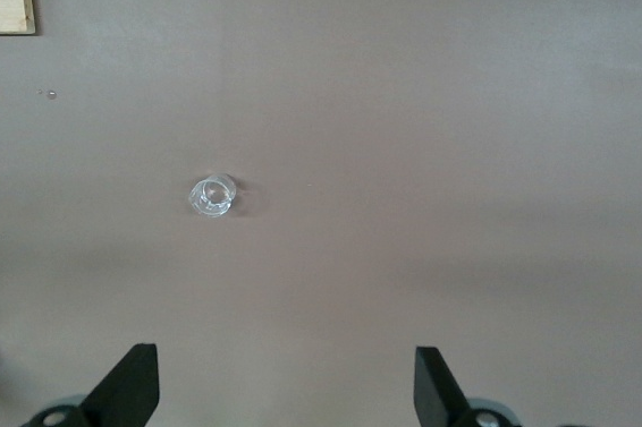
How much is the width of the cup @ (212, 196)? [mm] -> about 66mm
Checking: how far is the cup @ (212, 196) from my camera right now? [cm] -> about 59.7cm
